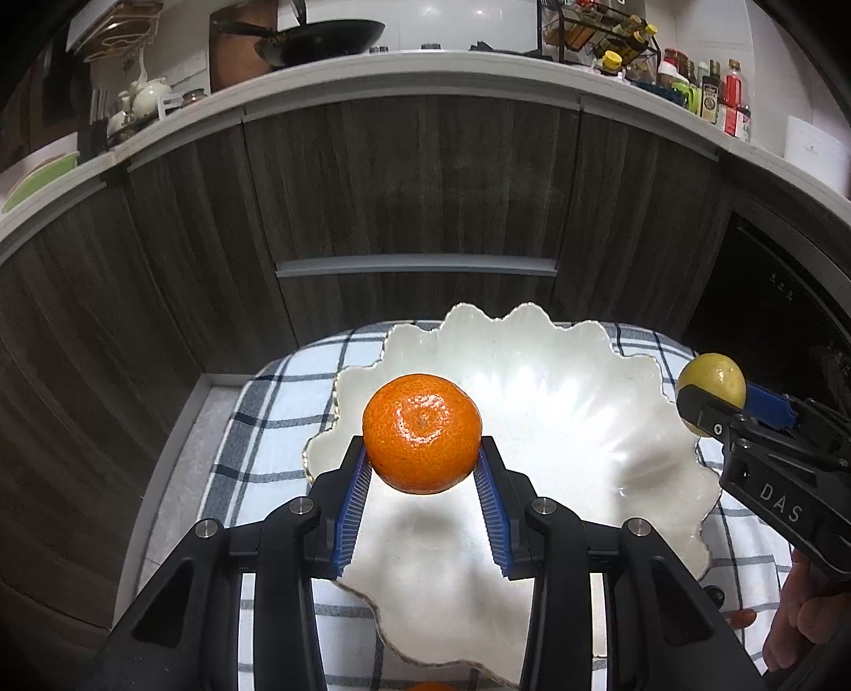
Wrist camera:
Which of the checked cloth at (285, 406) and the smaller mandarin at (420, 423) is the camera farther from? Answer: checked cloth
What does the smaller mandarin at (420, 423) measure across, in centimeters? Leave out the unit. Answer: 4.0
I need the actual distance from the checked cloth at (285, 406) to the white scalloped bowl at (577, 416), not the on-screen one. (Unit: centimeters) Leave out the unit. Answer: 26.7
